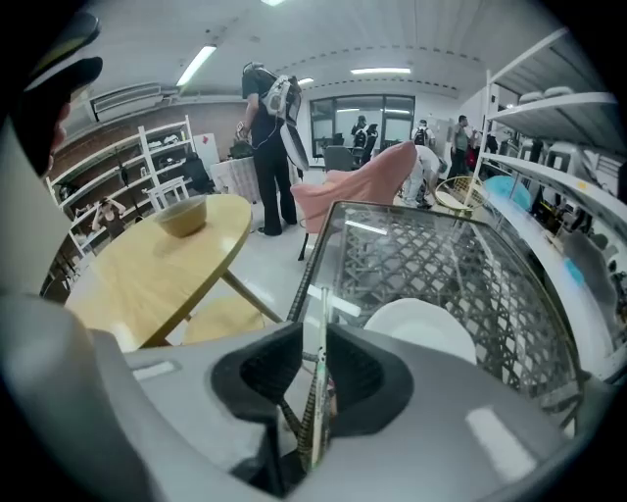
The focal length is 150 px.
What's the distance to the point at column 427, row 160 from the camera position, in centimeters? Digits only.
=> 164.9
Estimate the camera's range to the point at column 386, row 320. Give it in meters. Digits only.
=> 0.162
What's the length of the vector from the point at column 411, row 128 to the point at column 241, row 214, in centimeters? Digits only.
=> 556.3
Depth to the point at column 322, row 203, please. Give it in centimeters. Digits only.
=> 85.8
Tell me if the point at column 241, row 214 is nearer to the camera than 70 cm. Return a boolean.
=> True
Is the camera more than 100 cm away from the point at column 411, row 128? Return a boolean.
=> True
